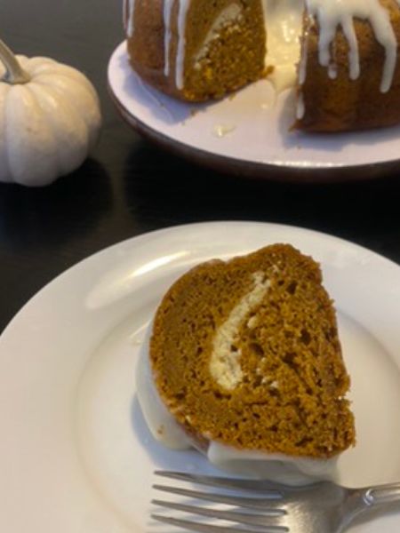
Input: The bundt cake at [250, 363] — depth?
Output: About 16.9 in
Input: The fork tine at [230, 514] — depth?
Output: About 15.6 in
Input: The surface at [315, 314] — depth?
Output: About 17.5 in
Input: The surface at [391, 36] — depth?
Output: About 21.6 in
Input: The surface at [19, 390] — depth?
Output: About 16.9 in
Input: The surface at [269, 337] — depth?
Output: About 17.2 in
